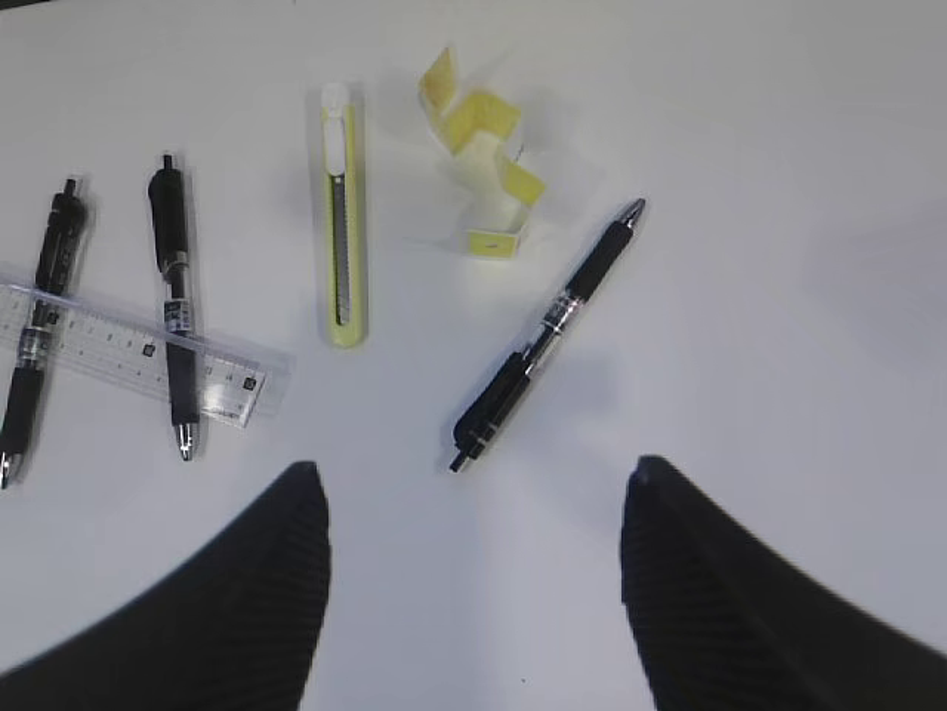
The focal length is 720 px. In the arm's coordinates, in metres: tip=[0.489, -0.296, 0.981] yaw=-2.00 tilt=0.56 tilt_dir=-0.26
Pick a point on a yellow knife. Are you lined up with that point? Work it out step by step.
Yellow knife: at (344, 215)
Spot straight below the gripper: (509, 442)
Offset right in the picture ≈ -0.076 m
Offset up in the picture ≈ 0.106 m
Picture right, in the arm's axes = (cos(yaw), sin(yaw)) = (cos(-2.00), sin(-2.00)) = (-0.416, -0.909)
Picture up, in the arm's axes = (-sin(yaw), cos(yaw)) = (0.909, -0.416)
Move = offset right × picture right + offset up × picture up = -0.076 × (-0.416, -0.909) + 0.106 × (0.909, -0.416) = (0.128, 0.025) m
Target = tip + move = (0.489, -0.296) + (0.128, 0.025) = (0.617, -0.271) m
Length of the move = √(0.128² + 0.025²) = 0.130 m
Lined up (within 0.02 m)? 0.130 ≥ 0.02, so no
